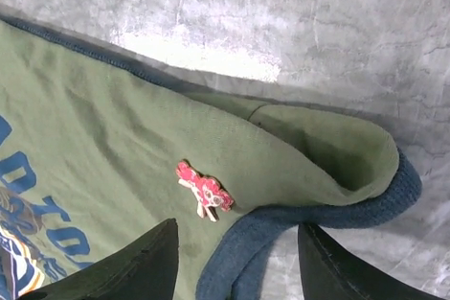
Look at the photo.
Input: Tell the distance of the fingers tips to the brooch located at x=203, y=190.
1: 1 inch 2: 2 inches
Output: 1
